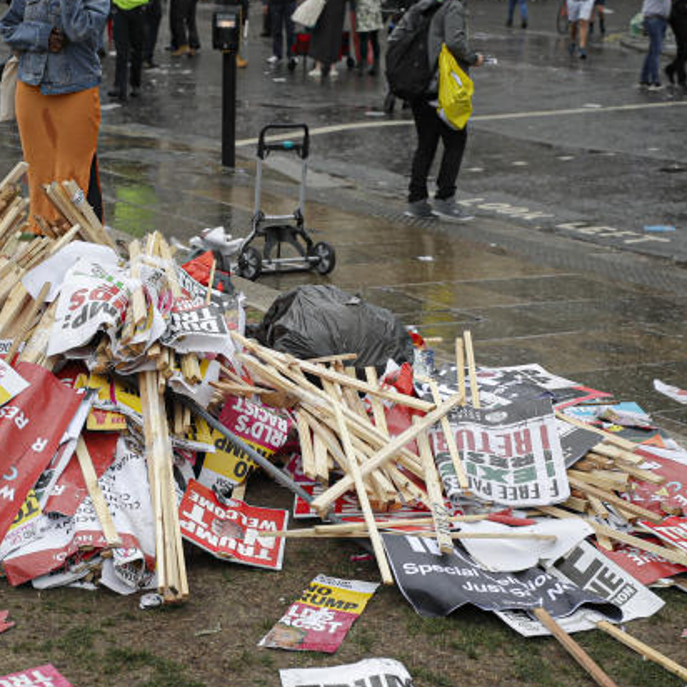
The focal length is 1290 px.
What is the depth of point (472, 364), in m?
5.34
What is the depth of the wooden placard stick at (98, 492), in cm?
429.3
